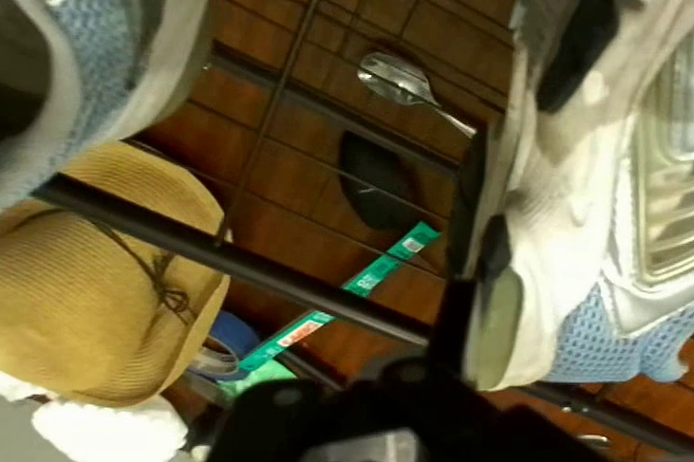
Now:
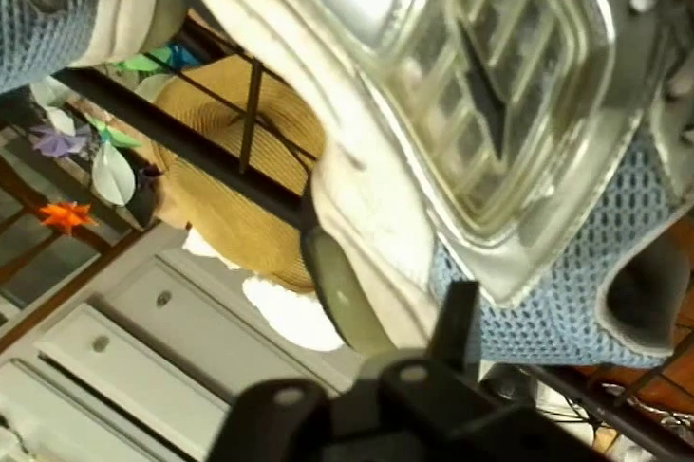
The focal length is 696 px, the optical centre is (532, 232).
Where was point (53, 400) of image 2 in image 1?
out of view
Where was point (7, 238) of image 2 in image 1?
out of view
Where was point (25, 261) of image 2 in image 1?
out of view
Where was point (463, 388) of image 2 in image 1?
on the gripper
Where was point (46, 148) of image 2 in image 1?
out of view
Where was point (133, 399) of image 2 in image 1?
out of view
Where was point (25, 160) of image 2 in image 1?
out of view
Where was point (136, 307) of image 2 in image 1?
out of view
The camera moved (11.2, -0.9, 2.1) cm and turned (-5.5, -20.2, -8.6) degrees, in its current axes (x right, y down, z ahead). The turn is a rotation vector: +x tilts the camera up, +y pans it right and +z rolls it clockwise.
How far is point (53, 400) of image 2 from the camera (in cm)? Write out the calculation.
In image 1: out of view, so can't triangulate
Depth ≈ 165.2 cm
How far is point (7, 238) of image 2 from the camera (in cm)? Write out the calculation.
In image 1: out of view, so can't triangulate
Depth ≈ 167.0 cm
